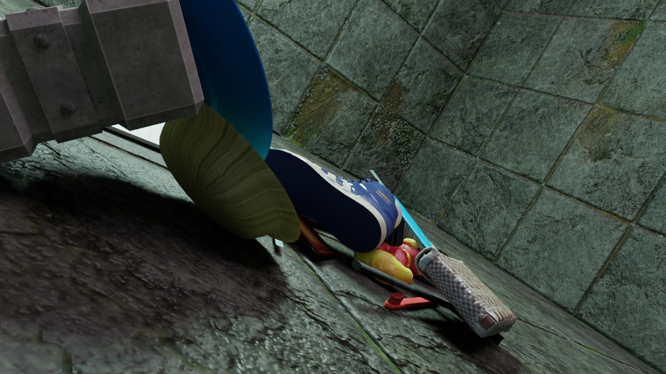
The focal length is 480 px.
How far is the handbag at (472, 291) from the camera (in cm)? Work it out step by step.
Edges: (423, 248), (506, 331)
Actual span across the view ≈ 15.7 cm
Span in pixels = √((506 - 423)² + (331 - 248)²) = 117 px
Depth = focal length × actual span / span in pixels = 480 × 15.7 / 117 = 64.4 cm
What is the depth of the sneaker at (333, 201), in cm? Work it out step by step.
Edges: (269, 150), (391, 233)
Actual span across the view ≈ 21.7 cm
Span in pixels = √((391 - 269)² + (233 - 150)²) = 148 px
Depth = focal length × actual span / span in pixels = 480 × 21.7 / 148 = 70.4 cm
